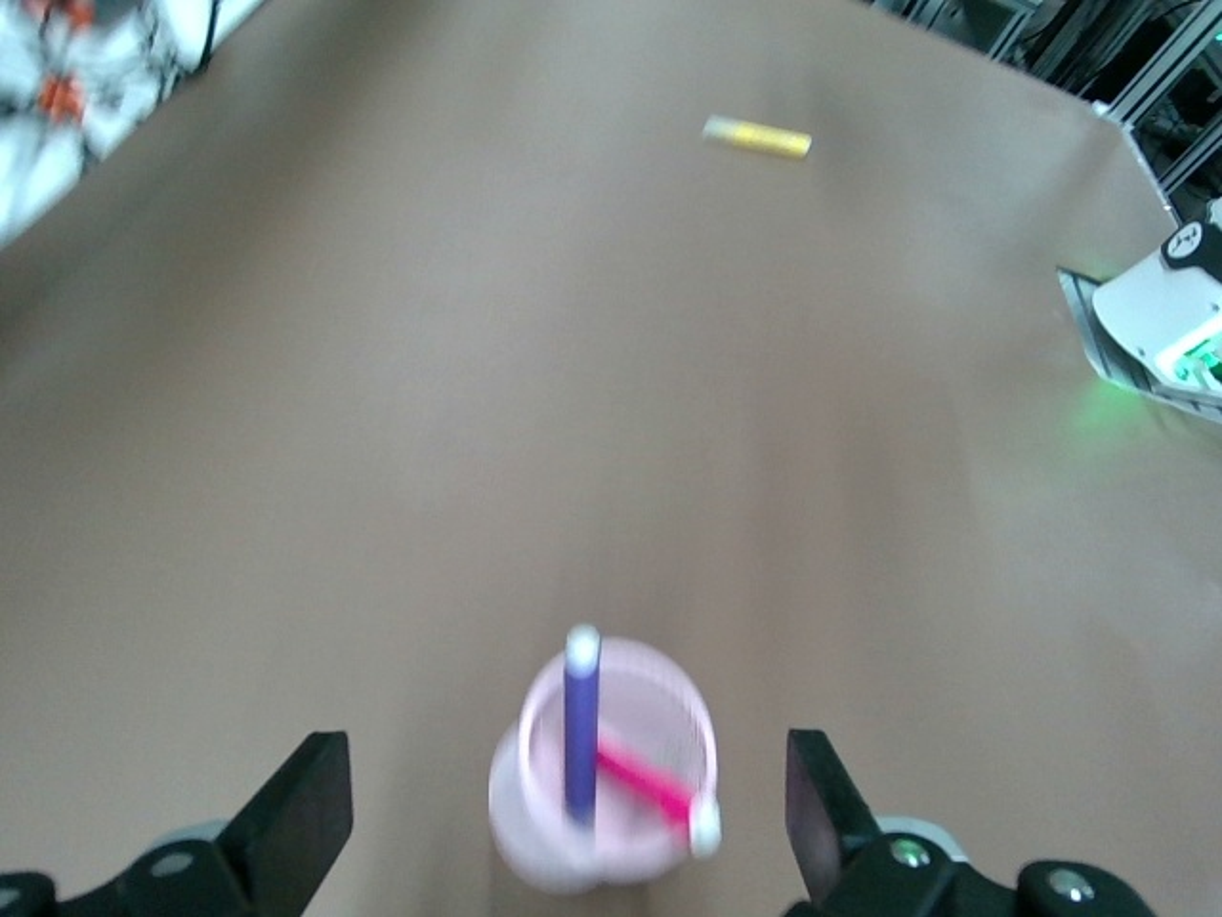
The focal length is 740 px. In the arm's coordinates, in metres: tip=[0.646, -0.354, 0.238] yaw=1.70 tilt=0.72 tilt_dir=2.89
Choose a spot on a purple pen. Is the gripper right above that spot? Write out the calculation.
Purple pen: at (583, 648)
Where the gripper would land: (449, 854)
Offset right in the picture ≈ 0.041 m
Offset up in the picture ≈ 0.074 m
Picture right, in the arm's axes = (cos(yaw), sin(yaw)) = (cos(1.70), sin(1.70)) = (-0.129, 0.992)
Picture up, in the arm's axes = (-sin(yaw), cos(yaw)) = (-0.992, -0.129)
Move = offset right * picture right + offset up * picture up = 0.041 * (-0.129, 0.992) + 0.074 * (-0.992, -0.129) = (-0.079, 0.031) m
New position = tip + move = (0.646, -0.354) + (-0.079, 0.031) = (0.567, -0.323) m
Length of the move = sqrt((-0.079)^2 + 0.031^2) = 0.085 m
Lined up (within 0.02 m)? 0.085 >= 0.02, so no
